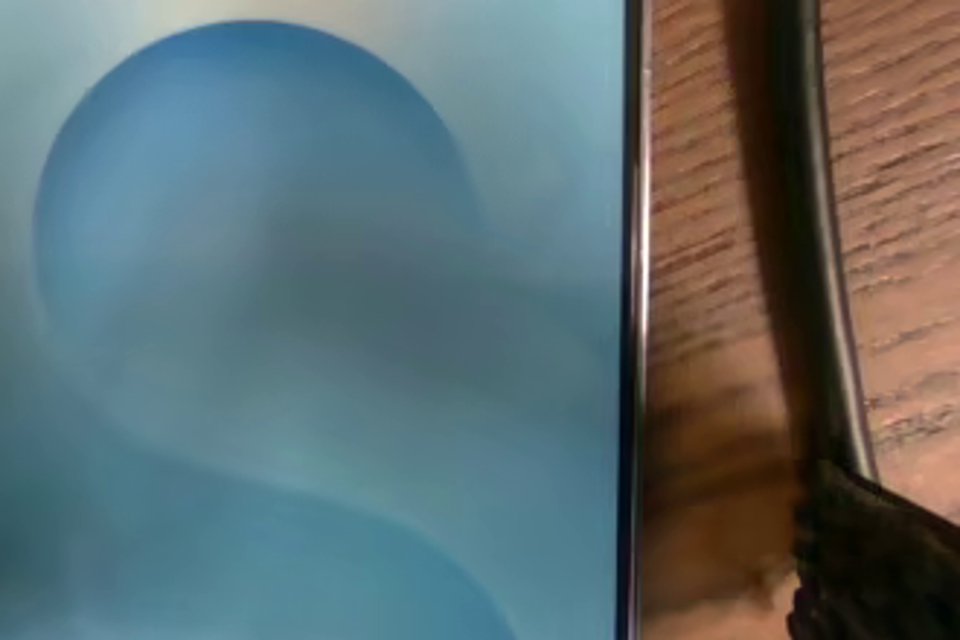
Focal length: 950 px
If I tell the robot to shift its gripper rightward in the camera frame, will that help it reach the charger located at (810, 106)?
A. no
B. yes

B. yes

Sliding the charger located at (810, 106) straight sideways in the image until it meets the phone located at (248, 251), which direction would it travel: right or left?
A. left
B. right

A. left

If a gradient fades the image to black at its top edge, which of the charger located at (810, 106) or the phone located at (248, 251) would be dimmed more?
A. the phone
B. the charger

B. the charger

